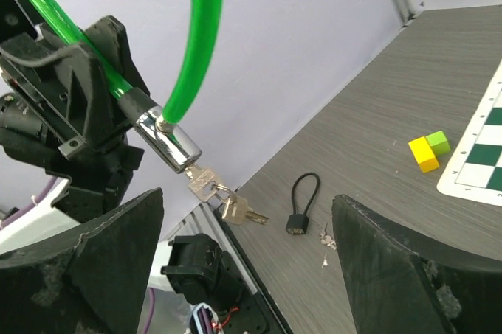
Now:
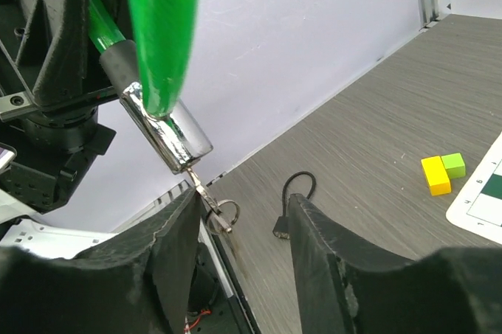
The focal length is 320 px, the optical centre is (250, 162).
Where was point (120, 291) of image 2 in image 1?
on the gripper
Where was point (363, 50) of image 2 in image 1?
[350, 56]
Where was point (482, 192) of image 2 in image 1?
[466, 161]
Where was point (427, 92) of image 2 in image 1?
[410, 83]
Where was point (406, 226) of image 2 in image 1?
[403, 204]
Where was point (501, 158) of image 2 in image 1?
[480, 129]
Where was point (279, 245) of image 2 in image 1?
[293, 241]
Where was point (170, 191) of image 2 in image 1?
[192, 212]
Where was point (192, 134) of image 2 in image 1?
moved
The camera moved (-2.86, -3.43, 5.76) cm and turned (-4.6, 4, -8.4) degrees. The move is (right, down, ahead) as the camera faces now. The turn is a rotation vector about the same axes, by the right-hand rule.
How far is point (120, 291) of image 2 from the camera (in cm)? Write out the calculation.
Match in image 1: it moves with the camera, so can't triangulate
Estimated depth ≈ 5.8 cm
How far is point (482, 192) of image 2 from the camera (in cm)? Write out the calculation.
Match in image 1: (466, 161)
Lens distortion: small
Without the rotation = (466, 161) rotated by (4.6, -4, 8.4) degrees = (435, 165)
Parallax in x = 435 - 482 = -47 px
Pixels from centre = 435 - 250 = 185 px
Depth = (focal length * move right - pixels from centre * move ahead) / parallax = (320 * (-2.86) - 185 * 5.76) / (-47) = (-915.2 - 1065.6) / (-47) = -1980.8 / (-47) = 42.1 cm
